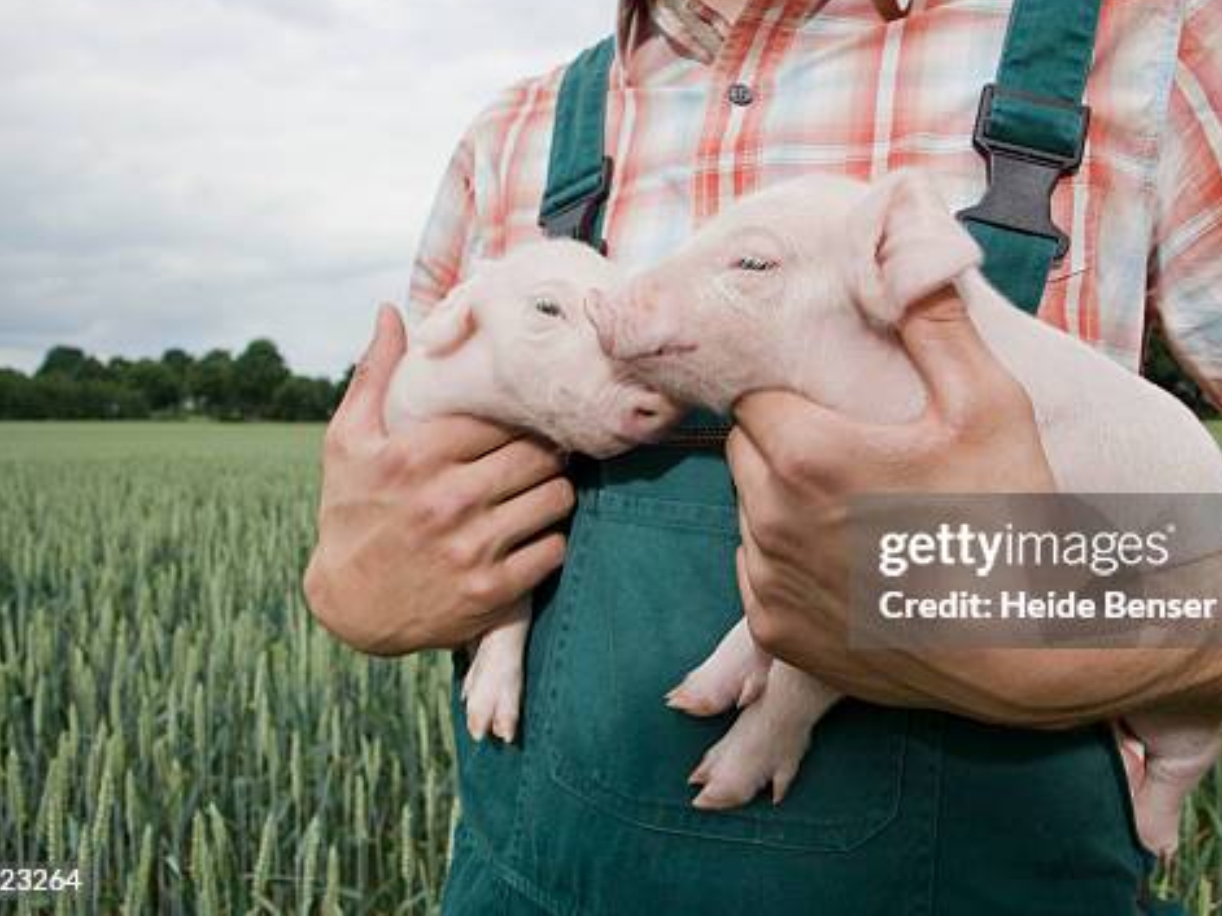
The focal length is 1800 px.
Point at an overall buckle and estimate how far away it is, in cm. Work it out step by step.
Location: (1023, 172)
Endpoints: (1023, 232), (1026, 92)
Apparent span = √((1026 − 1023)² + (232 − 92)²) = 140 px
Physical span ≈ 6.5 cm
Depth = focal length × physical span ÷ apparent span = 1800 × 6.5 ÷ 140 = 83.6 cm
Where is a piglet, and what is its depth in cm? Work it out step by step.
Location: (852, 359)
Endpoints: (722, 214), (1184, 795)
Apparent span = √((1184 − 722)² + (795 − 214)²) = 742 px
Physical span ≈ 33.7 cm
Depth = focal length × physical span ÷ apparent span = 1800 × 33.7 ÷ 742 = 81.8 cm
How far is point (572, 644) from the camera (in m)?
0.900
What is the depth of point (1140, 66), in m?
0.864
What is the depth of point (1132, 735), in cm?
86.9
